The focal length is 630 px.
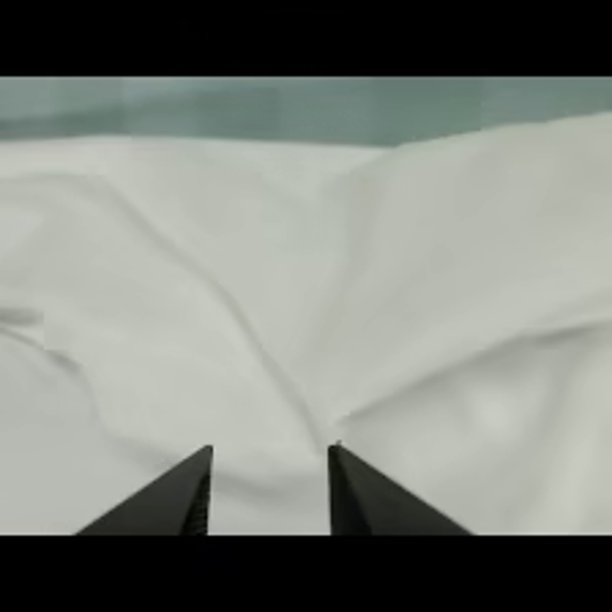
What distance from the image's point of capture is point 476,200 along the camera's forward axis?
0.794ft

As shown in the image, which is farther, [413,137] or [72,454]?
[72,454]

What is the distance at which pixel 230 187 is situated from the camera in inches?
11.34

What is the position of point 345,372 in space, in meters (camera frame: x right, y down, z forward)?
(0.037, 0.015, 0.287)

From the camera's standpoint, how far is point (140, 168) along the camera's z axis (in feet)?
1.004

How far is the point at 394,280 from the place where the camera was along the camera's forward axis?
0.267 m

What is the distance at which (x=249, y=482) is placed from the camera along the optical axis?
327mm

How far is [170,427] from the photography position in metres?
0.340

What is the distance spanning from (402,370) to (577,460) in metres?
0.077

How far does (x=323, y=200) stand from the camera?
271 millimetres

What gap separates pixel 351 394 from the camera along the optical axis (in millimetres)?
288

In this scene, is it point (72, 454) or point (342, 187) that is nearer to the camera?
point (342, 187)

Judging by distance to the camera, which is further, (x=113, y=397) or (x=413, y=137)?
(x=113, y=397)

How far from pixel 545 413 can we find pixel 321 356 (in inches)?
3.86

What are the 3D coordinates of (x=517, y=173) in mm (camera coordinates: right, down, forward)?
(93, -62, 233)

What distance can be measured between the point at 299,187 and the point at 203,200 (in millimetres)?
50

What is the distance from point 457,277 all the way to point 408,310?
0.082ft

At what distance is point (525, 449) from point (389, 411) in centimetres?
5.8

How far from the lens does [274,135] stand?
0.271 metres

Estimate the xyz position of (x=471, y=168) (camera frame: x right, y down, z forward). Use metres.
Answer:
(0.079, -0.066, 0.240)
